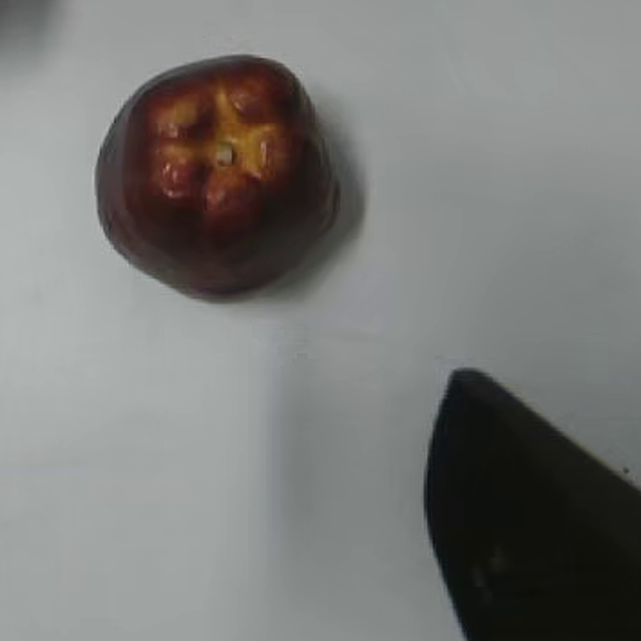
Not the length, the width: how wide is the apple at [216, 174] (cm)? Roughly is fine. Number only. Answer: 6
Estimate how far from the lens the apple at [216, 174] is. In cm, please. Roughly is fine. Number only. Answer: 20
